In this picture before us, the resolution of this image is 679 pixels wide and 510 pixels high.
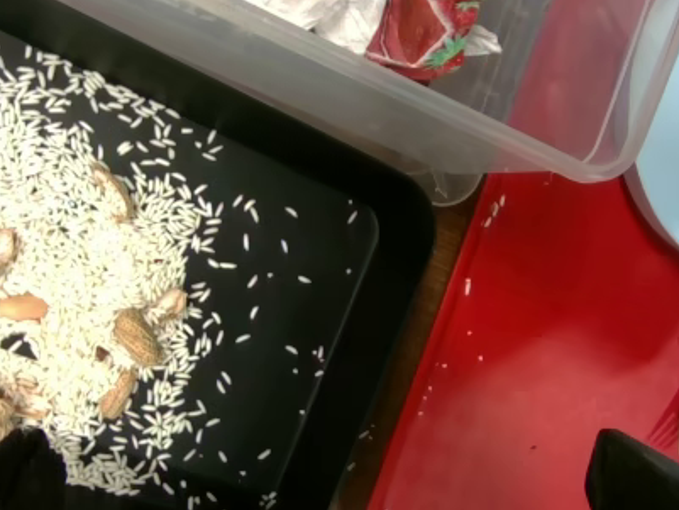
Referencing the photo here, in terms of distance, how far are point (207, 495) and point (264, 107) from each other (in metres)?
0.17

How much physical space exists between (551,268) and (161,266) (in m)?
0.20

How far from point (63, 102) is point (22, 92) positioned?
0.051ft

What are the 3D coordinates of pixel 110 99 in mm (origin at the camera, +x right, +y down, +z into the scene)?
(-96, -66, 229)

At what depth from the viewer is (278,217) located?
25.3 centimetres

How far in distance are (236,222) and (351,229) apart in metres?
0.06

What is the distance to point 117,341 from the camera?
23.1cm

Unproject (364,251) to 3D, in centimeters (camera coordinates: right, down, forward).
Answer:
(1.2, -0.2, 26.8)

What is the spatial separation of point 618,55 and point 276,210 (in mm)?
149

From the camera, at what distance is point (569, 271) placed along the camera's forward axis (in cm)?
30.4

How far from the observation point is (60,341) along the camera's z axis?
0.736 ft

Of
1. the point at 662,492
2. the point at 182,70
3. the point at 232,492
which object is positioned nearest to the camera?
the point at 662,492

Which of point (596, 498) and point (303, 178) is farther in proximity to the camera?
point (303, 178)

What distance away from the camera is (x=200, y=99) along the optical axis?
0.23m

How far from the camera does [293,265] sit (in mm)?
257

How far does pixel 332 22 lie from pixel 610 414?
0.26m

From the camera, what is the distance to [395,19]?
19.2 cm

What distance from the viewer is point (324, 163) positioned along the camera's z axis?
0.799 ft

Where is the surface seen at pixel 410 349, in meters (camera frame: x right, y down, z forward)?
(0.036, 0.048, 0.278)

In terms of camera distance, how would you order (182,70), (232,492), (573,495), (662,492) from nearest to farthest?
(662,492), (182,70), (232,492), (573,495)

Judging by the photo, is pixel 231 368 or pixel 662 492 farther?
pixel 231 368

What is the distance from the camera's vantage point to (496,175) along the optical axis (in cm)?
28.7
